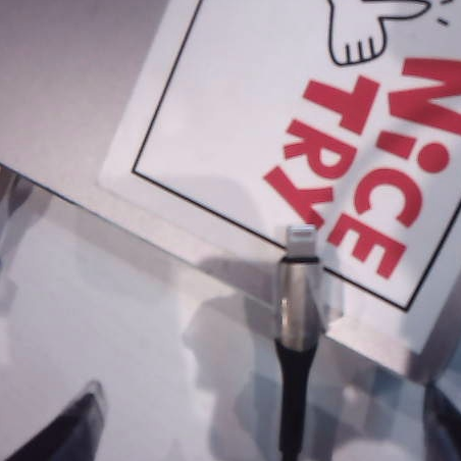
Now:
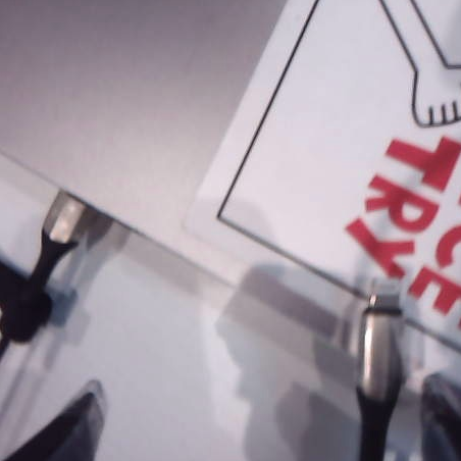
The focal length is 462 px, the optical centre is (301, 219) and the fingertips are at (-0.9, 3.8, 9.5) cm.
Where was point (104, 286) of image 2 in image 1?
[29, 252]
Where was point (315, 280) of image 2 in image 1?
[235, 233]
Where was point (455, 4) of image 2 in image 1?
out of view
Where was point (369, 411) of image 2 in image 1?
[288, 364]
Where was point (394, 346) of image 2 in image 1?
[309, 294]
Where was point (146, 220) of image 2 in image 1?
[59, 180]
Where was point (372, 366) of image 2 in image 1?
[289, 316]
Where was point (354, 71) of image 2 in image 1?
[270, 8]
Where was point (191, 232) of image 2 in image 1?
[106, 189]
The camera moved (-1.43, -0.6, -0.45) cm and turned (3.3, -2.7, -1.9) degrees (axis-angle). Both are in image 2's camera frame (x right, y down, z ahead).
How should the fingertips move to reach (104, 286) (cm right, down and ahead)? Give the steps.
Same point in image 1: (29, 252)
Lens distortion: small
Corrected for the turn = (29, 252) rotated by (-3.3, 2.7, 1.9) degrees = (55, 269)
Shift in x = 55 - 104 = -49 px
Pixels from centre = 55 - 301 = -246 px
Depth = (focal length * move right - pixels from centre * move ahead) / shift = (462 * (-1.43) - (-246) * (-0.45)) / (-49) = (-660.66 - 110.7) / (-49) = -771.36 / (-49) = 15.7 cm
Right of the camera = (x - centre x) * depth / focal length = (104 - 301) * 15.7 / 462 = -6.7 cm
Down from the camera = (y - centre y) * depth / focal length = (286 - 219) * 15.7 / 462 = 2.3 cm
Offset = (right, down, depth) - fingertips = (-6.7, 2.3, 15.7) - (-0.9, 3.8, 9.5) = (-5.8, -1.5, 6.2) cm
Would the fingertips close on that exact spot? no
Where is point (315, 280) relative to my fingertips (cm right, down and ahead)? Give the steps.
Same point in image 1: (235, 233)
Lens distortion: small
Corrected for the turn = (235, 233) rotated by (-3.3, 2.7, 1.9) degrees = (256, 258)
Shift in x = 256 - 315 = -59 px
Pixels from centre = 256 - 301 = -45 px
Depth = (focal length * move right - pixels from centre * move ahead) / shift = (462 * (-1.43) - (-45) * (-0.45)) / (-59) = (-660.66 - 20.25) / (-59) = -680.91 / (-59) = 11.5 cm
Right of the camera = (x - centre x) * depth / focal length = (315 - 301) * 11.5 / 462 = 0.3 cm
Down from the camera = (y - centre y) * depth / focal length = (280 - 219) * 11.5 / 462 = 1.5 cm
Offset = (right, down, depth) - fingertips = (0.3, 1.5, 11.5) - (-0.9, 3.8, 9.5) = (1.2, -2.3, 2.0) cm
Would the fingertips close on that exact spot? no
